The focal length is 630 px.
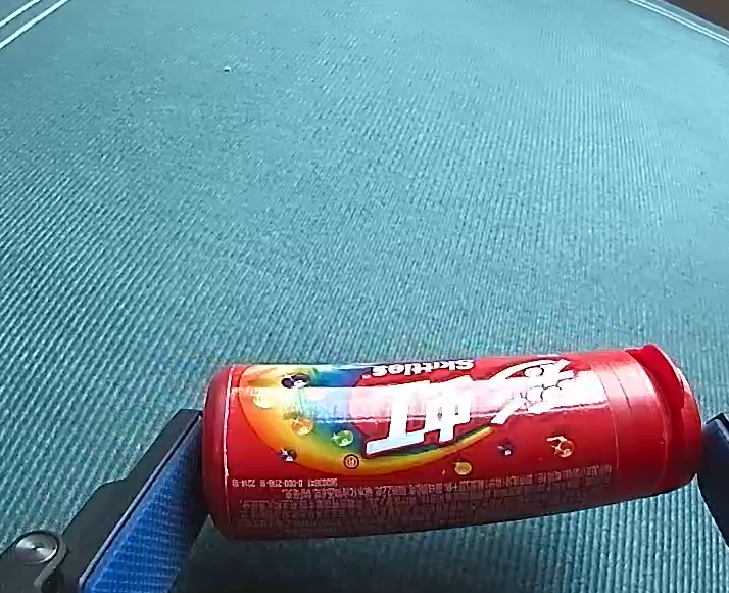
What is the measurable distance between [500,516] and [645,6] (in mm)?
427

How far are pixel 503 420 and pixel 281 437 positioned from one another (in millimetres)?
37

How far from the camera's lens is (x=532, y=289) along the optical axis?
0.610 ft

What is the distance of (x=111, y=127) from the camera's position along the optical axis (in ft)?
0.65

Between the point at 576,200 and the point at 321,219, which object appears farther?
the point at 576,200

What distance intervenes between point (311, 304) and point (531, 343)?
2.44 inches

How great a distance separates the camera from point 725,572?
5.25 inches

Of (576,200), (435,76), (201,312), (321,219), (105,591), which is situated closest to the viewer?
(105,591)

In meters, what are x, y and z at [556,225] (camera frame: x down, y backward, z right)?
(-0.024, -0.208, 0.066)

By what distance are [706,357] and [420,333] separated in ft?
0.31

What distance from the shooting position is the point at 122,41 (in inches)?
9.29

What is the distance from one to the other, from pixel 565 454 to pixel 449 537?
0.04 meters

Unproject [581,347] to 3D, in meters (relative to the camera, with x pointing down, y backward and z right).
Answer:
(0.015, -0.175, 0.062)

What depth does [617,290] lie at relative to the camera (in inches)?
7.57

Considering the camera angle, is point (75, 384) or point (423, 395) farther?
point (75, 384)

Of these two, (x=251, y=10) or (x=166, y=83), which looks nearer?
(x=166, y=83)

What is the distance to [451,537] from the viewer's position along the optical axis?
0.438 feet

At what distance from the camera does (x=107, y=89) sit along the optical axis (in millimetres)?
213

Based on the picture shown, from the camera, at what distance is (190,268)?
0.17m

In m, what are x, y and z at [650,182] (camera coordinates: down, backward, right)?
(-0.046, -0.238, 0.118)

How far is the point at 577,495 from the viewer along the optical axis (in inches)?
4.08

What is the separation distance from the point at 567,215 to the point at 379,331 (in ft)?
0.29

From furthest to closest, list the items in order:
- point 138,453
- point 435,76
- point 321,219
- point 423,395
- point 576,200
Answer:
1. point 435,76
2. point 576,200
3. point 321,219
4. point 138,453
5. point 423,395
